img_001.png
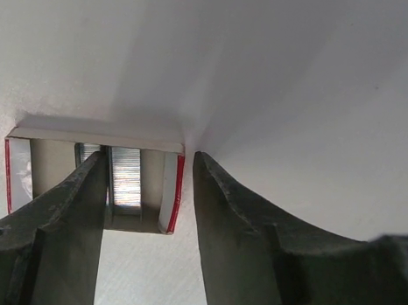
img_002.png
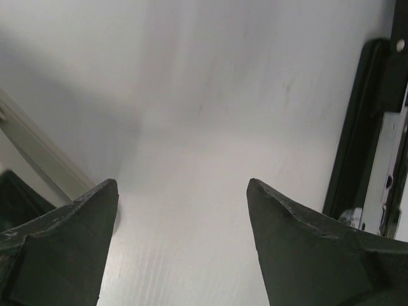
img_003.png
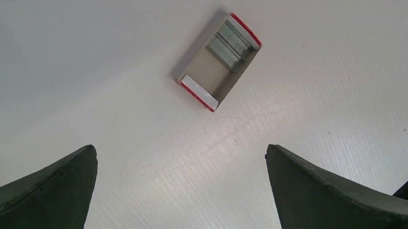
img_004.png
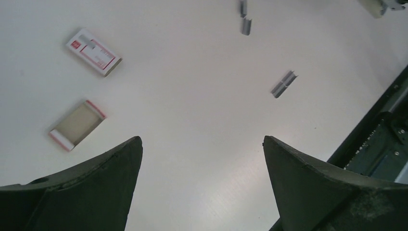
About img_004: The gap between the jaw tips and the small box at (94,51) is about 25.7 centimeters.
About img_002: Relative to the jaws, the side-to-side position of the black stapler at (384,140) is 13.8 centimeters right.
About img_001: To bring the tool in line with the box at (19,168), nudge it left.
